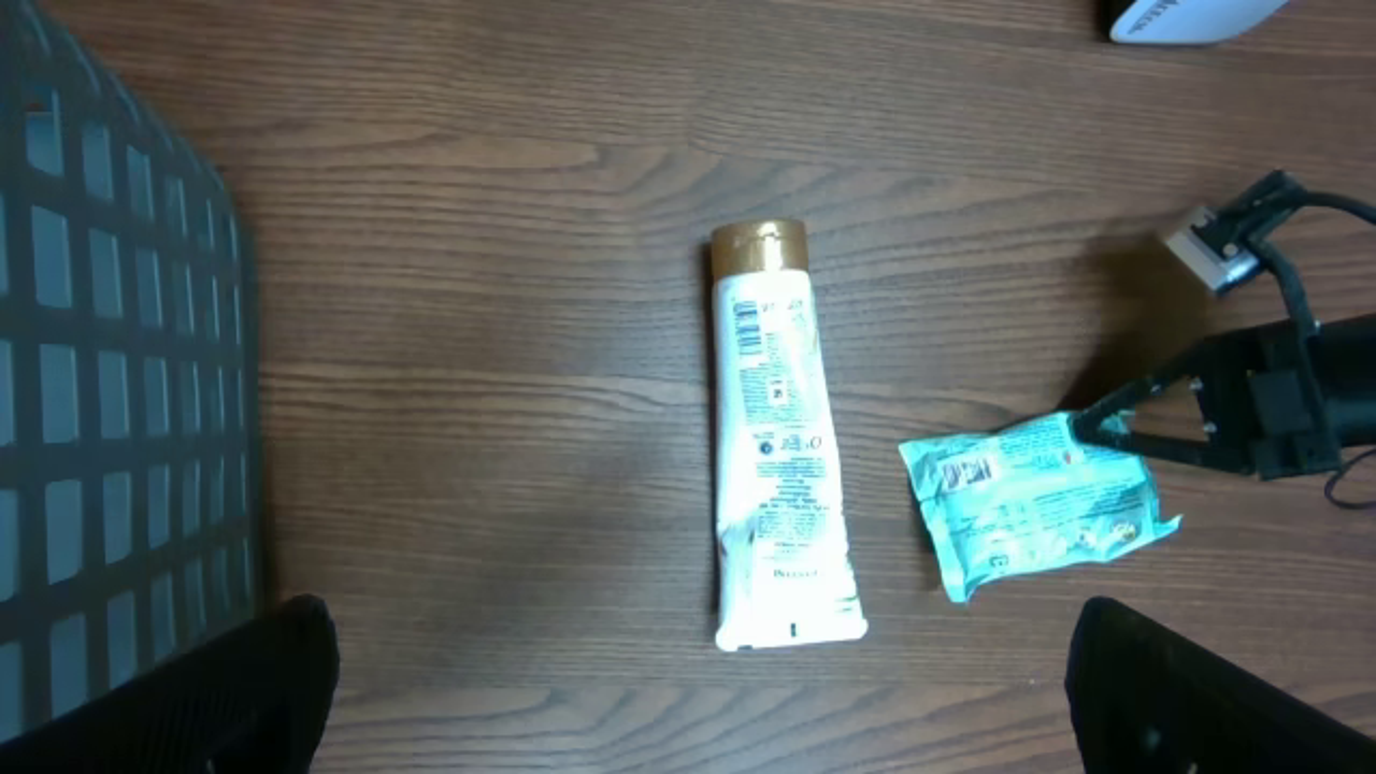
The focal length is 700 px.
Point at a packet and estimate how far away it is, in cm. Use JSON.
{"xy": [1039, 504], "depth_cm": 36.8}
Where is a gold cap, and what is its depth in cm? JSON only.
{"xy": [757, 246], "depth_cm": 33.1}
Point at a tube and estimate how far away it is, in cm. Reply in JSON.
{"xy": [790, 600], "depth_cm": 34.1}
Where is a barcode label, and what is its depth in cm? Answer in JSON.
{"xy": [747, 312], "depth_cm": 33.0}
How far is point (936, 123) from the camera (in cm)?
39.1
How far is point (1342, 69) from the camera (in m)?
0.42
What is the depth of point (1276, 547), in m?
0.41
